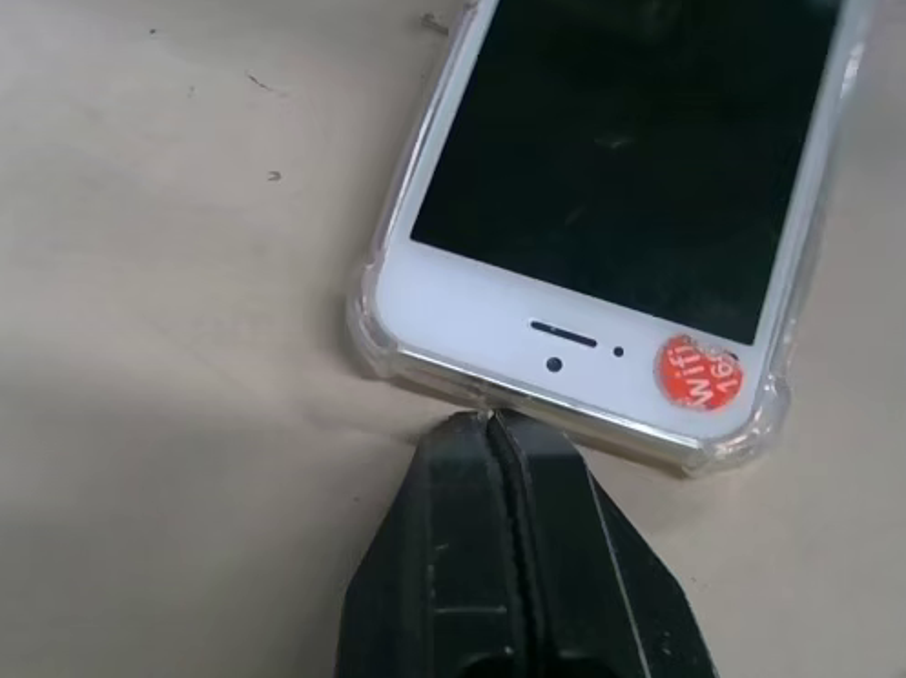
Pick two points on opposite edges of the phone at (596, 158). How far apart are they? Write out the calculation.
True size ≈ 5.9 cm
Endpoints: (429, 106), (811, 225)
Apparent size = √((811 - 429)² + (225 - 106)²) = 400 px
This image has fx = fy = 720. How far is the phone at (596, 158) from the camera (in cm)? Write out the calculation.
Depth = focal length · true size / apparent size = 720 · 5.9 / 400 = 10.6 cm
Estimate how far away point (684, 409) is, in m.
0.10
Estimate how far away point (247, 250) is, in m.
0.11
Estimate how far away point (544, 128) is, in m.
0.11
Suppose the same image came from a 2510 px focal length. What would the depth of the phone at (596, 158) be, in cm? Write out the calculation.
Depth = focal length · true size / apparent size = 2510 · 5.9 / 400 = 37.0 cm
